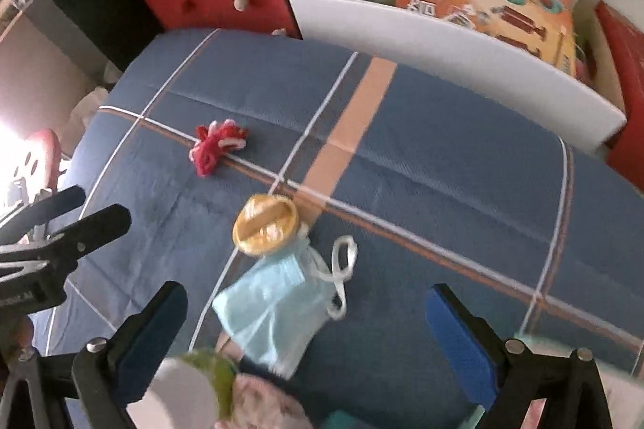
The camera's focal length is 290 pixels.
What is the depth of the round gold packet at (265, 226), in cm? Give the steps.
Actual span ≈ 5.1 cm
Opposite edges: (250, 255), (282, 196)
Apparent span = √((282 - 250)² + (255 - 196)²) = 67 px
Depth = focal length · actual span / apparent span = 290 · 5.1 / 67 = 22.1 cm
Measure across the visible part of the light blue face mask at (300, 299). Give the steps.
Actual span ≈ 6.6 cm
Opposite edges: (265, 256), (322, 325)
Apparent span = √((322 - 265)² + (325 - 256)²) = 89 px
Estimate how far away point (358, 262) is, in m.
0.211
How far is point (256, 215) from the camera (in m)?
0.218
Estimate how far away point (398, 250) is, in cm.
20.7
